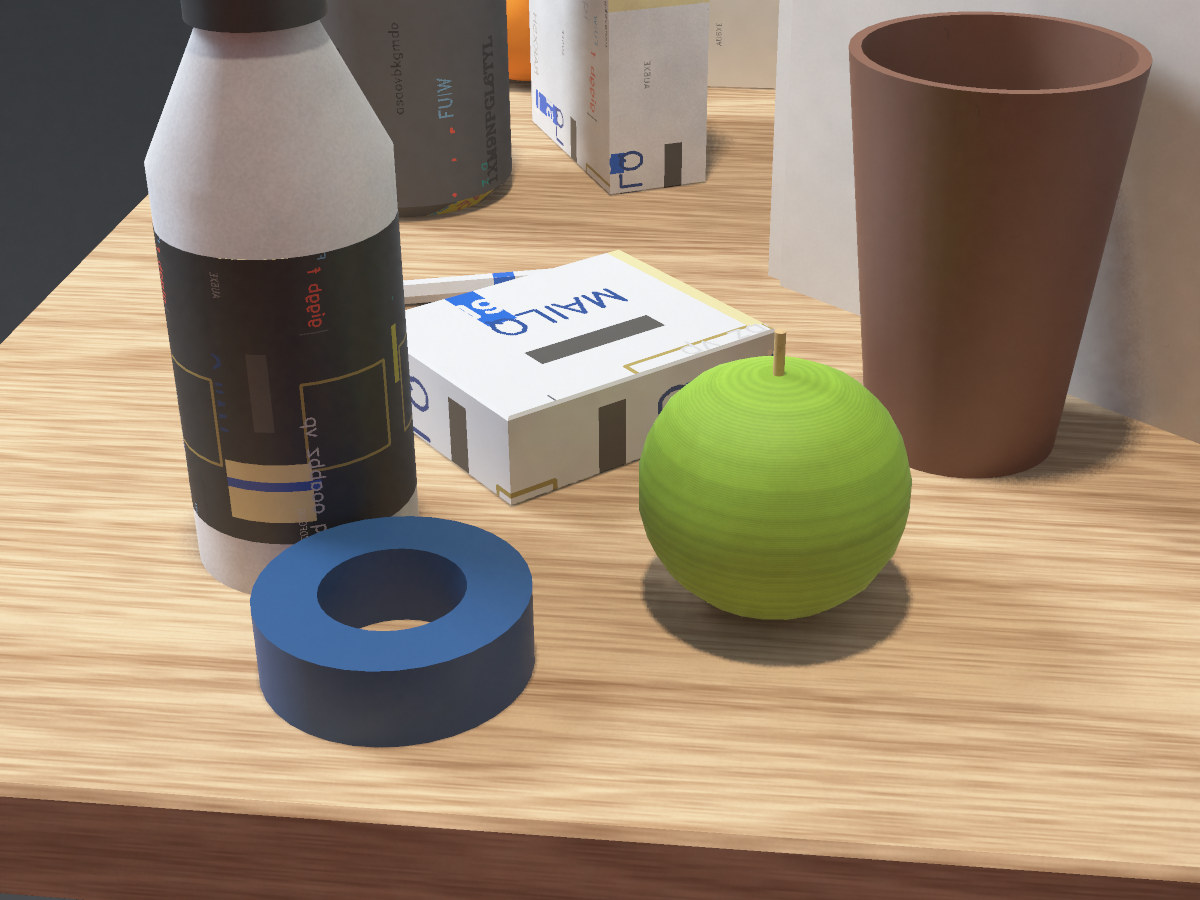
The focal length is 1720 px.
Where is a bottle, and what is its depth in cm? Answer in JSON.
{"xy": [280, 285], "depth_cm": 36.2}
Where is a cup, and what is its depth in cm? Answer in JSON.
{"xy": [984, 221], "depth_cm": 40.5}
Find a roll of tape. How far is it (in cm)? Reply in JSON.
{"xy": [398, 667], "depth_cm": 34.4}
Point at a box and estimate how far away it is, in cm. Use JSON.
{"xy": [563, 368], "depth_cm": 44.7}
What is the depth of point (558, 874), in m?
0.335
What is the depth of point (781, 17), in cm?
52.4
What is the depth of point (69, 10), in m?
4.331
